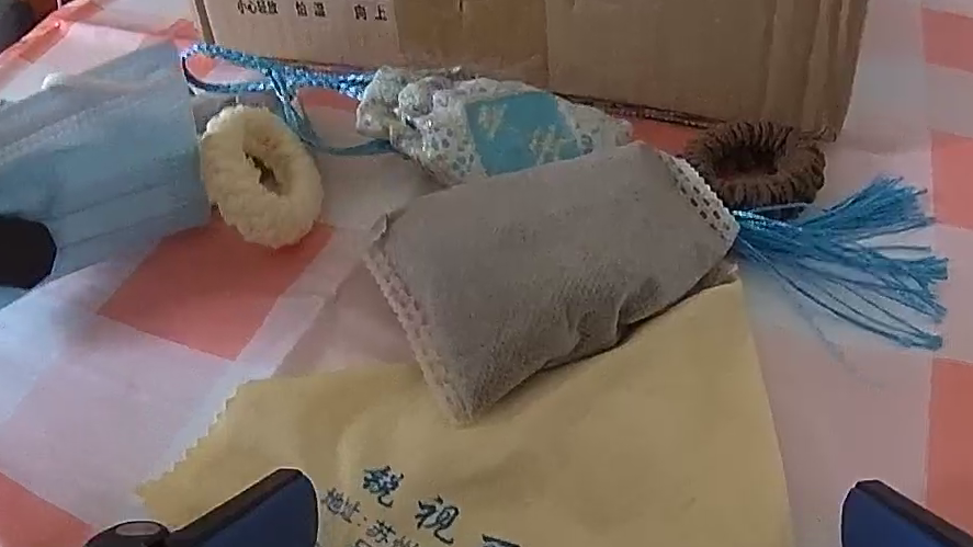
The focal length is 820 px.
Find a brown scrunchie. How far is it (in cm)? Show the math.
Position in the image: (753, 162)
Edges: (692, 166), (824, 166)
Span in the image = 824 - 692 = 132 px
Physical span ≈ 3.9 cm
Distance from the camera = focal length * physical span / span in the image = 820 * 3.9 / 132 = 24.2 cm
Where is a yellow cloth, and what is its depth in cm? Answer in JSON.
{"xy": [631, 479], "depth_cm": 16.4}
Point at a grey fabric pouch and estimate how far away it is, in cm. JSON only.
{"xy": [509, 276], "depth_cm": 18.9}
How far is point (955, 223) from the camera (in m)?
0.23
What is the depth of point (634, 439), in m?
0.17
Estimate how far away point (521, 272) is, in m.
0.19
